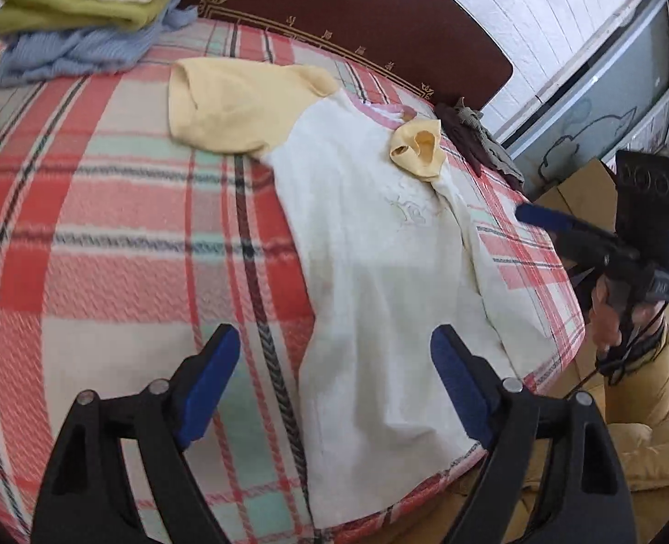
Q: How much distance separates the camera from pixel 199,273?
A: I'd say 12.9cm.
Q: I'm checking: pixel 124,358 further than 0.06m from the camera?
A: yes
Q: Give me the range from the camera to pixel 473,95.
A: The camera is 54.3cm from pixel 473,95.
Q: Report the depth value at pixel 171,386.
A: The depth is 6.9cm.
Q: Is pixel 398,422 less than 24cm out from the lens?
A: yes
